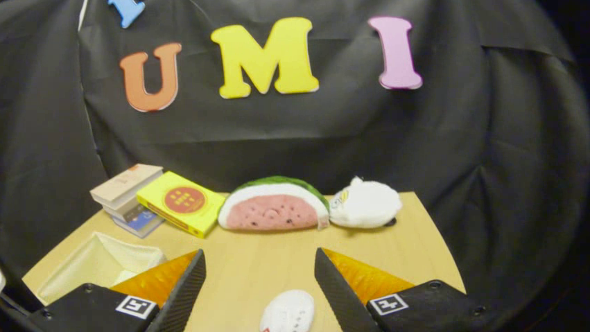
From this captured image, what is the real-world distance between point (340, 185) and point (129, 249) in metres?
0.73

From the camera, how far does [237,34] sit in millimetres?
646

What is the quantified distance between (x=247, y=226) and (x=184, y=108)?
57.3cm

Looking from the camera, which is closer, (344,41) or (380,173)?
(344,41)

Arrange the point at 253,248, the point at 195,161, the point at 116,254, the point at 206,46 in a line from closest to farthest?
the point at 116,254 < the point at 253,248 < the point at 206,46 < the point at 195,161

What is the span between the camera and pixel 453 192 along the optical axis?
82.0 centimetres

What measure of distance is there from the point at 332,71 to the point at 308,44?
0.14m

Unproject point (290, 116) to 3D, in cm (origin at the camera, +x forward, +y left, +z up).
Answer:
(75.5, 1.2, 19.4)

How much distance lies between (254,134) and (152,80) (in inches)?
20.60

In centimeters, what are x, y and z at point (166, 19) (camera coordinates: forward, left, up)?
(61.3, 51.4, 70.2)

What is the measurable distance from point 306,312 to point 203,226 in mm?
370

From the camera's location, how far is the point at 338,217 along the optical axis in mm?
567

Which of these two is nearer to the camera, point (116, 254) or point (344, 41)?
point (116, 254)

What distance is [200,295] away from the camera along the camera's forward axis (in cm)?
36.2

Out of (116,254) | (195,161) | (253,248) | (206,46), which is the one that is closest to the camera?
(116,254)

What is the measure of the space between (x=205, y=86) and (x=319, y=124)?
45.0 cm

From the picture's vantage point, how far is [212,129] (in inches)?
31.01

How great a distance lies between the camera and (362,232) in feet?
1.83

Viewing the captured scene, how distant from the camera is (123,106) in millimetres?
764

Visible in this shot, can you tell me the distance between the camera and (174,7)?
1.924ft

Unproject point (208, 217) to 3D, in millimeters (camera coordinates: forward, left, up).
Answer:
(574, 236, -167)

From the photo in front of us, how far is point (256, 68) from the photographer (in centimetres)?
69.8

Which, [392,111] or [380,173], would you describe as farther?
[380,173]
